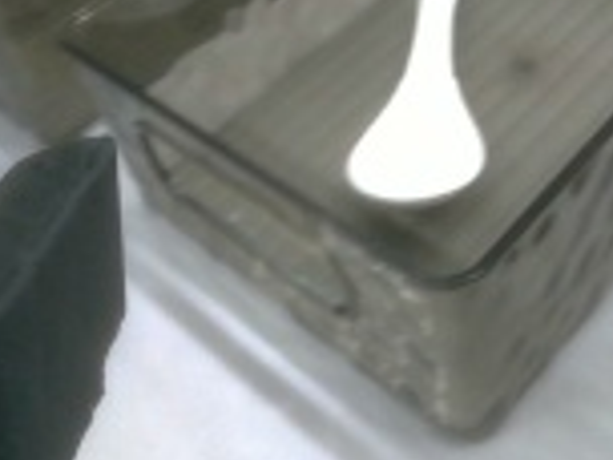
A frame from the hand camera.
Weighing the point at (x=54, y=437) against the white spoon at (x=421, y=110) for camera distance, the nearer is the point at (x=54, y=437).
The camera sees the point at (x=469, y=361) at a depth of 8.0 inches.
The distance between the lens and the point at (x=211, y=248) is 11.1 inches.
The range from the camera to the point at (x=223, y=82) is 12.5 inches.
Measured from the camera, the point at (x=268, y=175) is 8.1 inches away.
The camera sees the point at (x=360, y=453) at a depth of 9.6 inches.
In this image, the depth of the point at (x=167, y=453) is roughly 10.0 inches.
